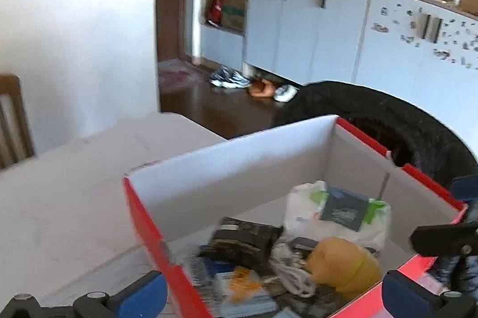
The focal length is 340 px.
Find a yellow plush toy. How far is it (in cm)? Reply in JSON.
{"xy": [341, 264], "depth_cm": 27.5}
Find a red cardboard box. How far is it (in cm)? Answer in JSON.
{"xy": [184, 298], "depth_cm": 23.2}
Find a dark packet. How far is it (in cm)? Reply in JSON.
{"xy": [242, 242], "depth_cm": 29.4}
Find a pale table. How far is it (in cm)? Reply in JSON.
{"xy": [31, 208], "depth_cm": 38.2}
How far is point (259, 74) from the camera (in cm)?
256.5
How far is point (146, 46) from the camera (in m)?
1.14
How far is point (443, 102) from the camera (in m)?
1.62
